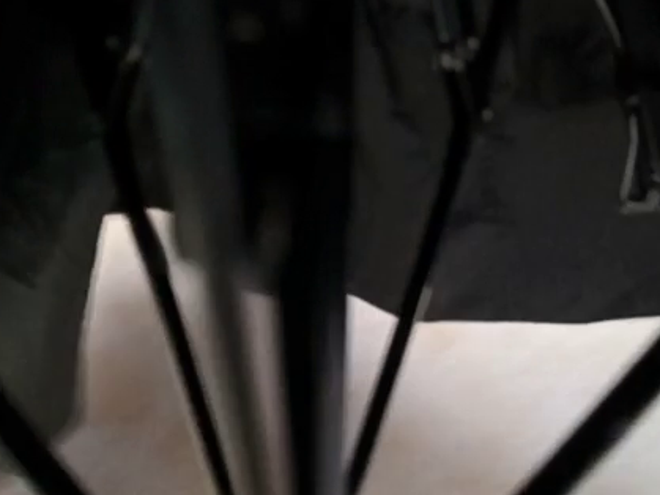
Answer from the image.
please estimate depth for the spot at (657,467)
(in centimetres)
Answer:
around 41.5 cm
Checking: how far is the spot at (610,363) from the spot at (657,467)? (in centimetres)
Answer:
around 6.8 cm
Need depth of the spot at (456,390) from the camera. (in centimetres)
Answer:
around 42.7 cm
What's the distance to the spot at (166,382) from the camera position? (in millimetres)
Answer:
around 400 mm
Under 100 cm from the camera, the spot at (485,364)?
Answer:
yes
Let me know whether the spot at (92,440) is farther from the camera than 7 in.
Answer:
yes
